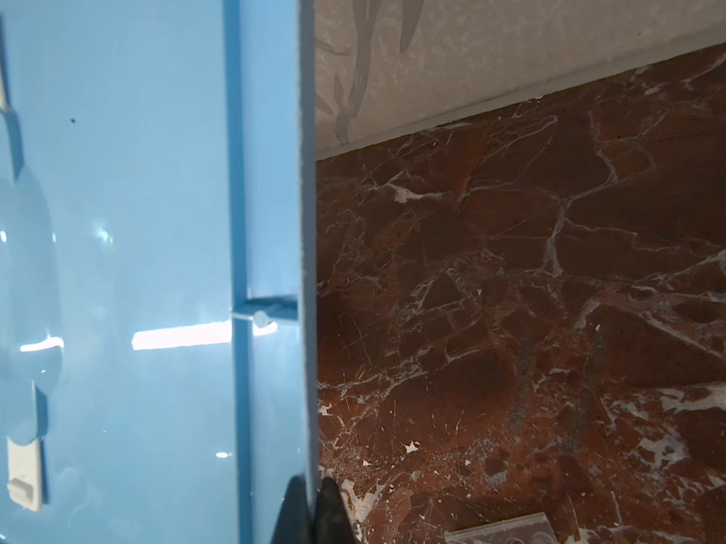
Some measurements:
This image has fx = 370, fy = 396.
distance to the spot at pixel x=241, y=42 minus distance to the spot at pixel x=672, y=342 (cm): -24.9
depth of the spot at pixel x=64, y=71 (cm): 11.0
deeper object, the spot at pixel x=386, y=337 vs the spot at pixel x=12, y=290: spot at pixel x=386, y=337
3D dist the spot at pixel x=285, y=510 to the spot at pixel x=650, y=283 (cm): 38.8
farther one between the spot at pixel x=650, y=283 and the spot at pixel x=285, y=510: spot at pixel x=650, y=283
